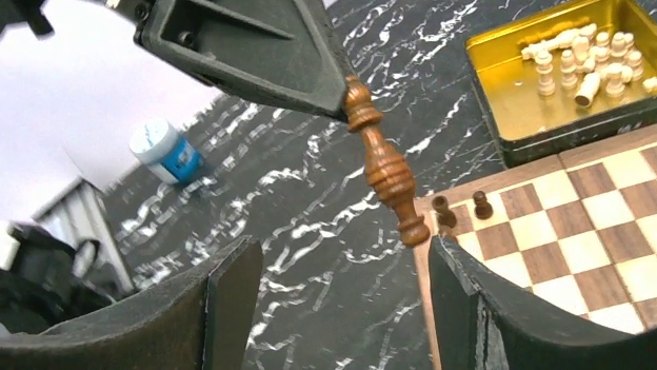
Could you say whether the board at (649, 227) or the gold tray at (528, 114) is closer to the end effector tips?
Between the gold tray and the board, the end-of-arm tool is nearest to the board.
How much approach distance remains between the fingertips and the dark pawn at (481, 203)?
The approach depth from the fingertips to the dark pawn at (481, 203) is about 153 mm.
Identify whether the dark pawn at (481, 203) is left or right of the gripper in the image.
Relative to my fingers, the dark pawn at (481, 203) is on my right.
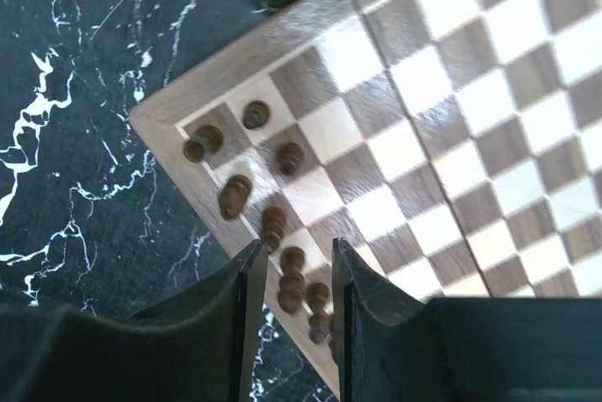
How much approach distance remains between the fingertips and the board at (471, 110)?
The approach depth from the fingertips to the board is about 96 mm.
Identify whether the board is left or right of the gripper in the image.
Relative to my fingers, the board is on my right.
